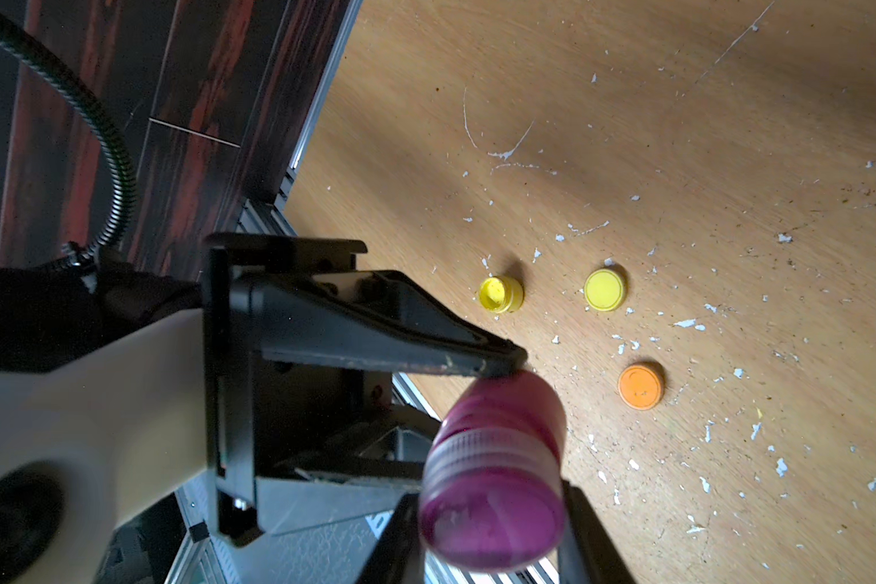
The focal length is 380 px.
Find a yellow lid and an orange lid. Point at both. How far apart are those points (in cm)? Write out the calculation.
Yellow lid: pixel (603, 289), depth: about 31.5 cm
Orange lid: pixel (641, 382), depth: about 29.9 cm
Offset across the image: about 7.2 cm
Depth offset = 31.5 - 29.9 = 1.6 cm
Total distance = sqrt(offset across the image^2 + depth offset^2) = sqrt(7.2^2 + 1.6^2) = 7.4 cm
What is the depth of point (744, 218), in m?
0.270
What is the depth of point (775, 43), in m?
0.262
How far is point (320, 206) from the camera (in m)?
0.549
